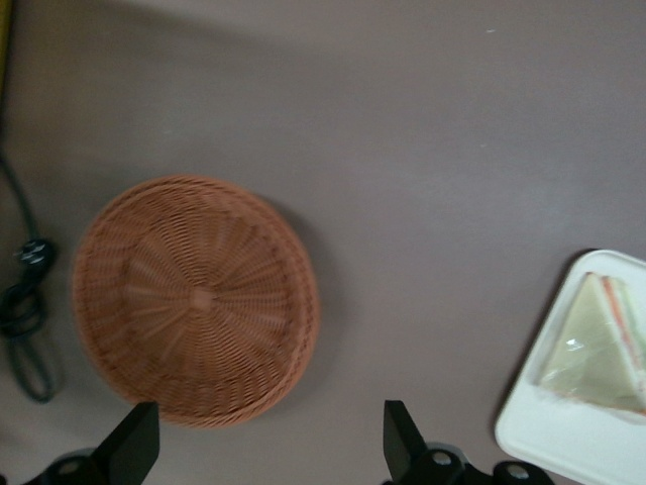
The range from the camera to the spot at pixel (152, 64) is 47 centimetres.
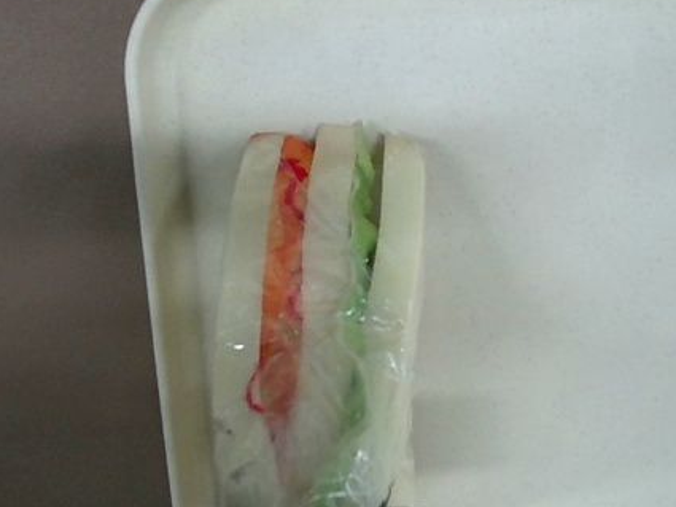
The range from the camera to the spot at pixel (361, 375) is 13 centimetres.
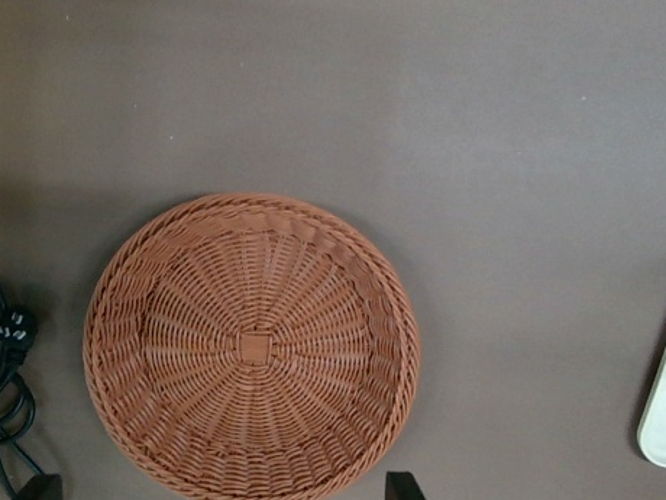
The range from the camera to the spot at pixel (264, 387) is 53 centimetres.
